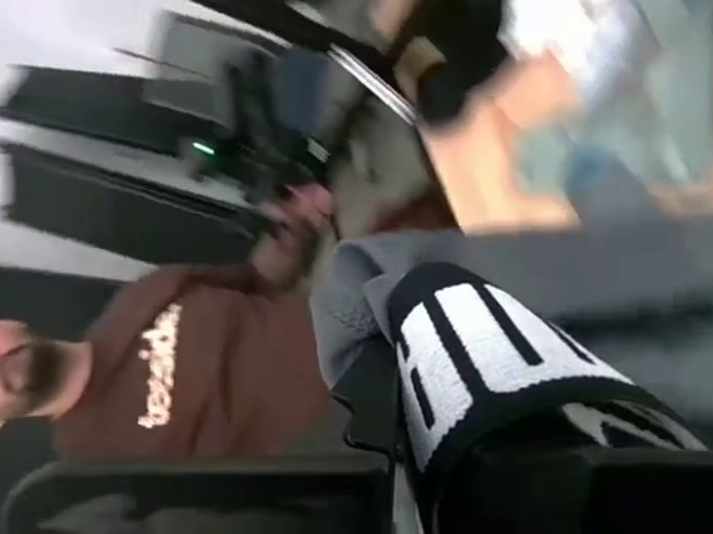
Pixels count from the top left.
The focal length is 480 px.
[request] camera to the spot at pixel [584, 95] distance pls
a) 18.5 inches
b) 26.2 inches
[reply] a
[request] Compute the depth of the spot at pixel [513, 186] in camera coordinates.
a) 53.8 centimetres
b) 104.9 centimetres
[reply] a
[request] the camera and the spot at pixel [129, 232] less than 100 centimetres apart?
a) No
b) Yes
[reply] a
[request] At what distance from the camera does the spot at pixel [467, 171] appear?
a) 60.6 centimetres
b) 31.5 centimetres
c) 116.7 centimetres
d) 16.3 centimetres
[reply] a
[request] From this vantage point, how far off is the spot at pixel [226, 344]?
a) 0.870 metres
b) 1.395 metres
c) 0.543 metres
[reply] a
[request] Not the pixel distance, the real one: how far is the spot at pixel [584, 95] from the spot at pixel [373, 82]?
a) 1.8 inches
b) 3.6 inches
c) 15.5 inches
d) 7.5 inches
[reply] c
